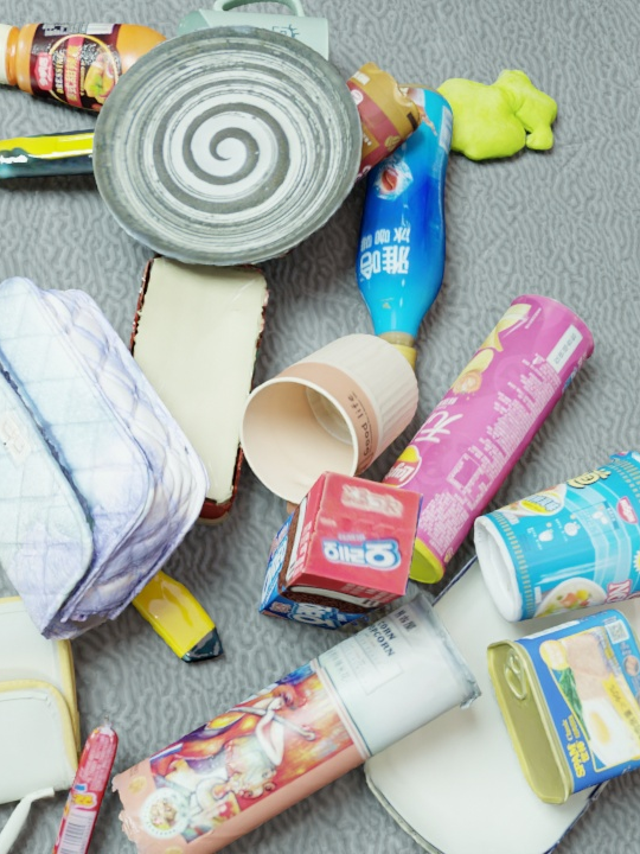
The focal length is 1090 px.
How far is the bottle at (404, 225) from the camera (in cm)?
79.0
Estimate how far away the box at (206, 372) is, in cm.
71.8
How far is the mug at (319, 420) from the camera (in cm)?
71.4
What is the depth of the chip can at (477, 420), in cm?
75.3
